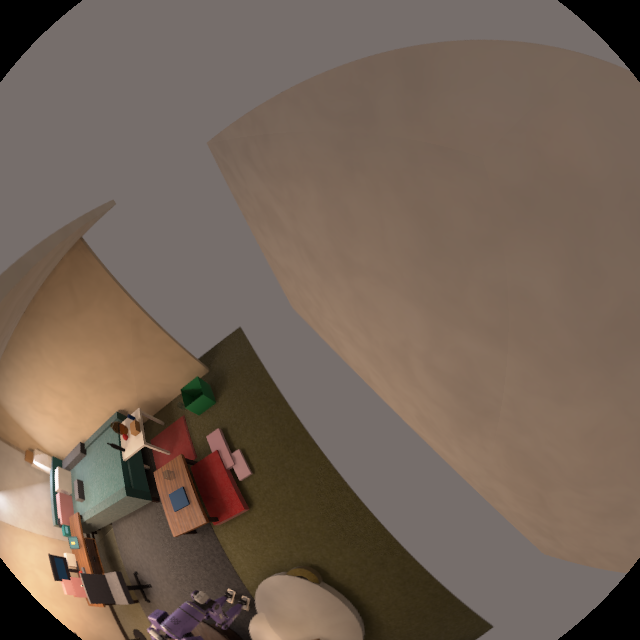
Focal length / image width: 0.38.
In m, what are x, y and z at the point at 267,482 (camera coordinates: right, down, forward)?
(-0.573, 1.773, 2.163)

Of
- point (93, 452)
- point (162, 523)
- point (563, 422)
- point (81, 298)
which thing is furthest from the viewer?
point (93, 452)

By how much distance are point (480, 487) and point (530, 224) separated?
217.1 centimetres

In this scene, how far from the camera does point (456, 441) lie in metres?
1.330

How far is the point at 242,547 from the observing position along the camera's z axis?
5.501 ft

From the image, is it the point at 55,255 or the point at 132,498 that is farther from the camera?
the point at 132,498

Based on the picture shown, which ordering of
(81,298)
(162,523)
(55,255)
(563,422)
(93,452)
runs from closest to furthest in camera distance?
(563,422)
(55,255)
(81,298)
(162,523)
(93,452)

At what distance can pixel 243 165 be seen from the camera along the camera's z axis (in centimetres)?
144.6

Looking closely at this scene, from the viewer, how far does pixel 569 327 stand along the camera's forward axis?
339 mm

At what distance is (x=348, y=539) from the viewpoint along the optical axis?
159.0 centimetres

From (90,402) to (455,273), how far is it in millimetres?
4434

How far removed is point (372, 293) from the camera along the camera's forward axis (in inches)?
45.78

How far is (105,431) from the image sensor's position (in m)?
2.447

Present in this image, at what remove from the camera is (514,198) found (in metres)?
0.323

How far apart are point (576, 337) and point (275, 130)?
1302 millimetres

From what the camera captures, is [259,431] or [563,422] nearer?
[563,422]

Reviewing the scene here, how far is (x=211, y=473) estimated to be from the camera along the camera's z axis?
2.243 m

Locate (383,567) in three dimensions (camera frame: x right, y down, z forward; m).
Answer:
(0.584, 2.275, 1.305)

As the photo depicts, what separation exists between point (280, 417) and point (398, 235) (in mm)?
2498

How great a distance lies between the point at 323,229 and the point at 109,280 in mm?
2461

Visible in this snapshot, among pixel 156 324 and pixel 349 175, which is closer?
pixel 349 175

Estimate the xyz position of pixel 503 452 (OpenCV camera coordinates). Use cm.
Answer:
(94.8, 68.4, 84.9)

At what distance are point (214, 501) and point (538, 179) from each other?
3.321m
